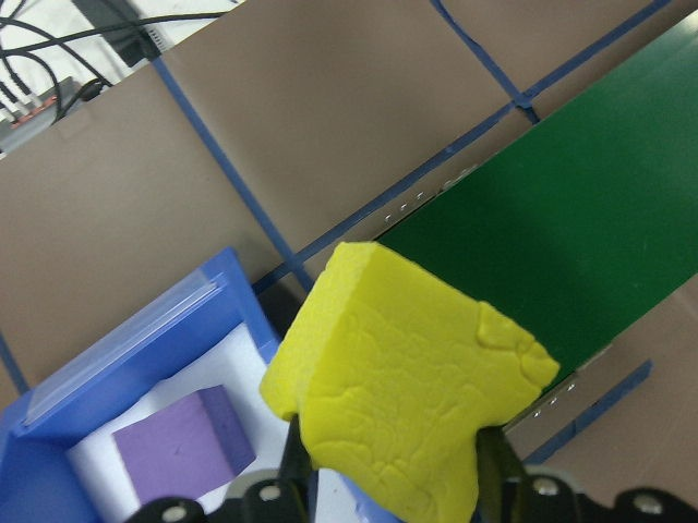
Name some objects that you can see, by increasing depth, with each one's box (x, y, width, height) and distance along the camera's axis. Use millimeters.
purple foam block: [113, 386, 142, 117], 308 mm
blue plastic bin: [0, 248, 278, 275], 330 mm
green board: [380, 15, 318, 364], 346 mm

